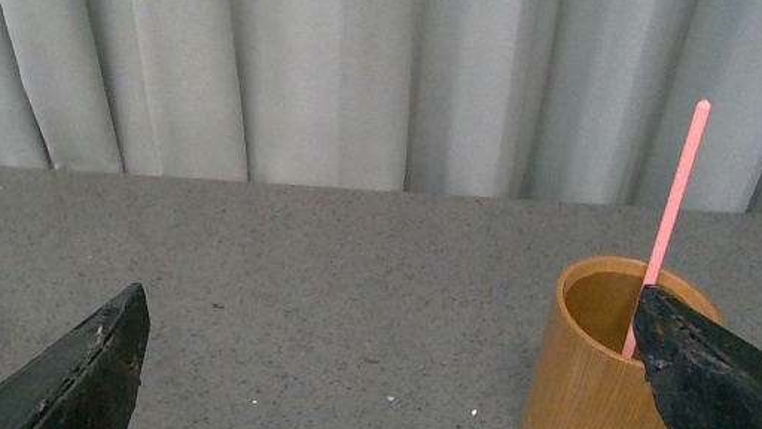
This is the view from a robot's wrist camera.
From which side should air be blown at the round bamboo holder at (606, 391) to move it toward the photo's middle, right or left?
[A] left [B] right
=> B
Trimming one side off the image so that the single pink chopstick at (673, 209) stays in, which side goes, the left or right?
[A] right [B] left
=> B
